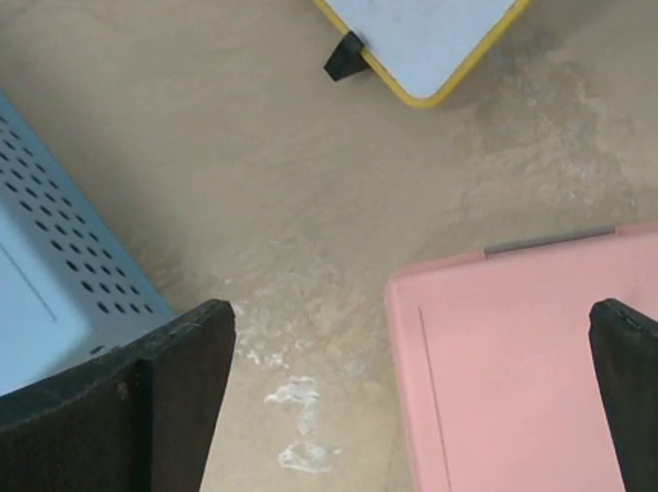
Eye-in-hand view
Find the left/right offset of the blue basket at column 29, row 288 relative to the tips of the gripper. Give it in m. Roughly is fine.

0.19 m left or so.

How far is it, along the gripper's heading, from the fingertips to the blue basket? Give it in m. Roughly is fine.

Approx. 0.09 m.

